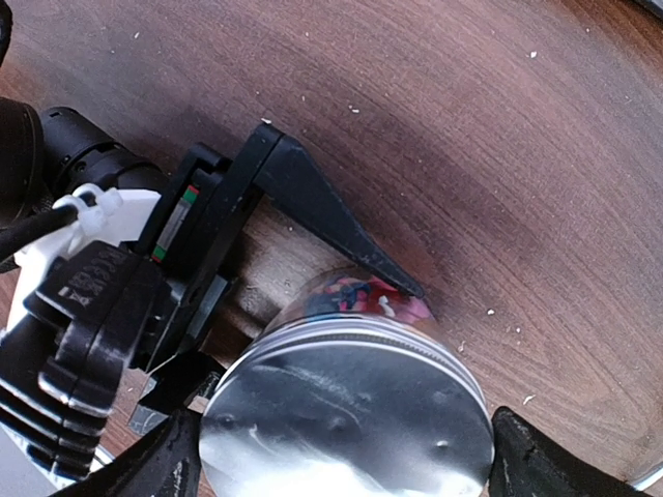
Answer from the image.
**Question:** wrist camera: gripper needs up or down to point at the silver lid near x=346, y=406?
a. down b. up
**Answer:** b.

